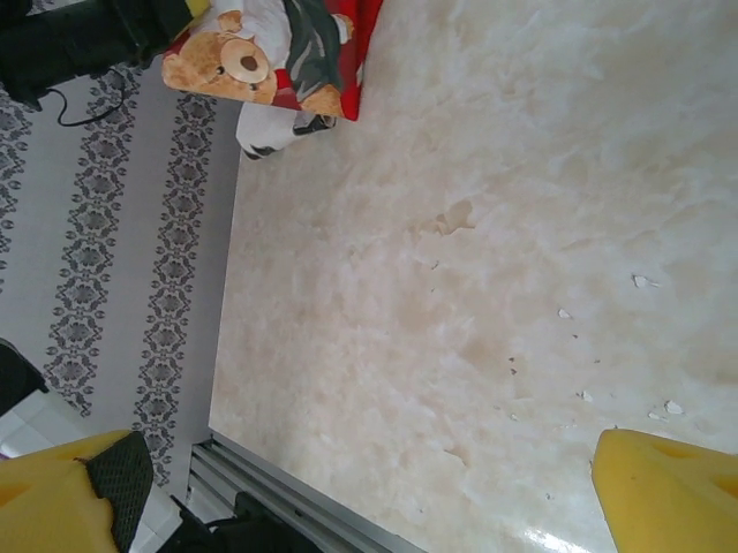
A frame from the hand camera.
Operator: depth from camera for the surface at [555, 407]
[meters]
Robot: Around 0.30 m.
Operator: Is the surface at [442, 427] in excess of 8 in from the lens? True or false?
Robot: True
